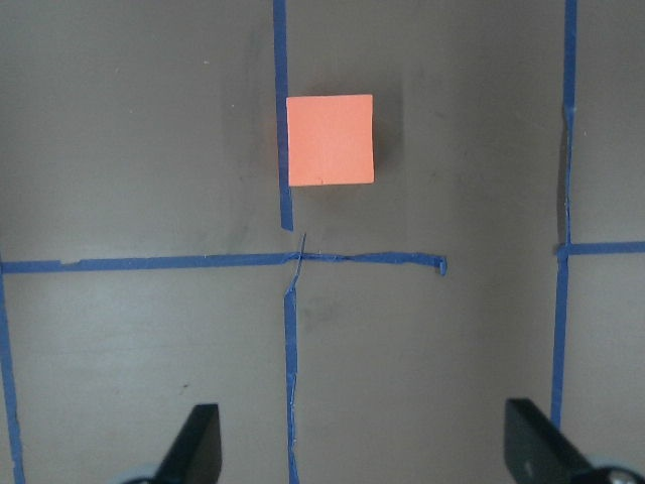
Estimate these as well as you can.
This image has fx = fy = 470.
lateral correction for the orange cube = 1.0 centimeters to the left
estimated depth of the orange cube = 32.5 centimeters
